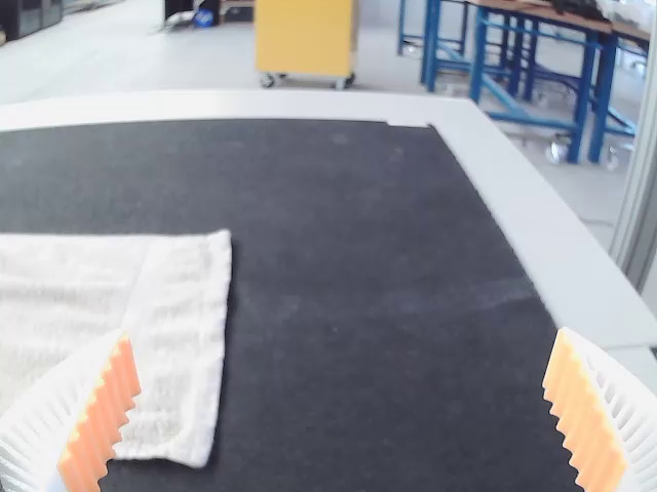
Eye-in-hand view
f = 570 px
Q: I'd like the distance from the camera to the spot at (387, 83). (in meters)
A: 4.148 m
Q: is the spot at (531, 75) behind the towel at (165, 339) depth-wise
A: yes
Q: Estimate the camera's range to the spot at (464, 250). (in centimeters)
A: 54.0 cm
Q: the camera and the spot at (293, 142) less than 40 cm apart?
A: no
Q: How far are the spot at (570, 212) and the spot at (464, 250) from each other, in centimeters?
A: 19.8 cm
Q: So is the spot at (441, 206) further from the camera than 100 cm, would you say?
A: no
